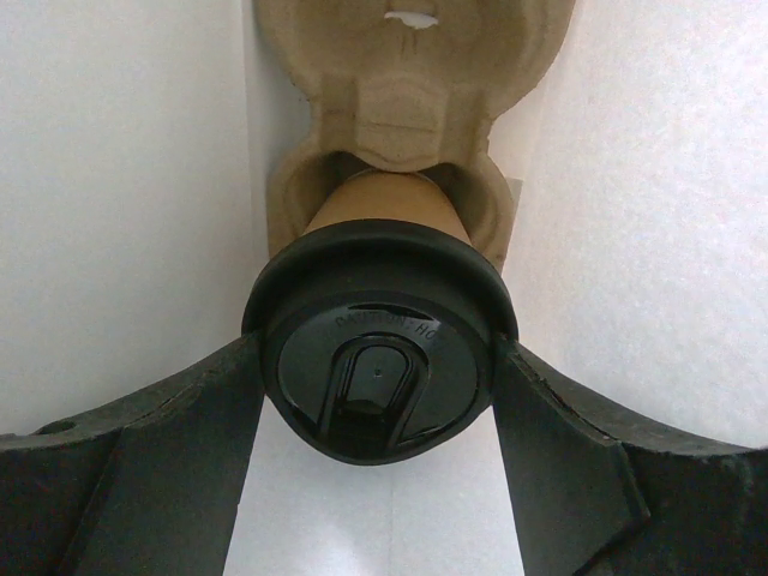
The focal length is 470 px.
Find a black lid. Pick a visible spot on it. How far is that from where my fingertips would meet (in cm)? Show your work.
Where the fingertips would meet: at (376, 344), depth: about 14.9 cm
Black lid: at (360, 300), depth: about 12.0 cm
Ahead = object depth - fingertip depth = 12.0 - 14.9 = -2.9 cm
Right of the fingertips: about -0.3 cm
Down from the fingertips: about -1.5 cm
Total distance = sqrt(ahead^2 + right^2 + down^2) = sqrt((-2.9)^2 + (-0.3)^2 + (-1.5)^2) = 3.3 cm
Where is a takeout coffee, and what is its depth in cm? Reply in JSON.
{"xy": [384, 202], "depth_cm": 15.0}
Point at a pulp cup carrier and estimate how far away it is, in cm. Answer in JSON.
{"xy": [408, 72], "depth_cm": 15.5}
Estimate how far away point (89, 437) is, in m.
0.066
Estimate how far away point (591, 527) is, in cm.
7.2
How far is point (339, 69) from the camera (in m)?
0.159
